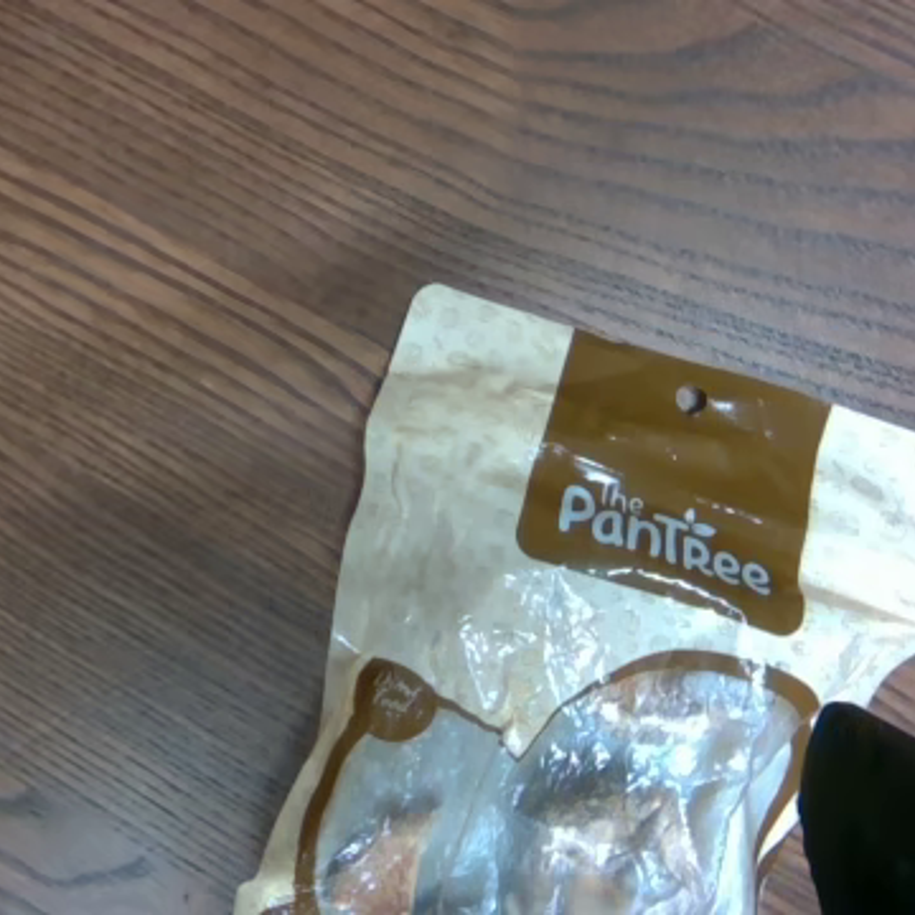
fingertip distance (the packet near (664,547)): 5.1 in.
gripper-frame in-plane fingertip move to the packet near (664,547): Right by 3.0 in; down by 1.3 in.
